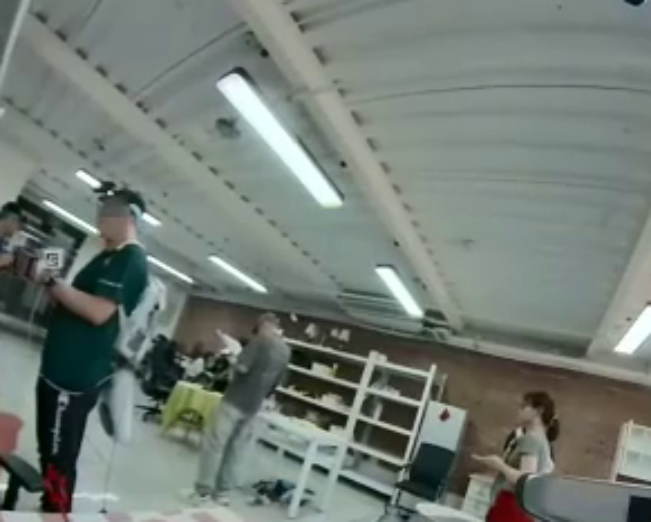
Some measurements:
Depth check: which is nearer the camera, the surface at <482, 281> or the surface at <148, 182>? the surface at <482, 281>
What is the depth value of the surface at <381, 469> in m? 4.24 meters
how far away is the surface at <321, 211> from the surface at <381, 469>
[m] 3.65 meters
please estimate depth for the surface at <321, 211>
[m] 3.74 meters
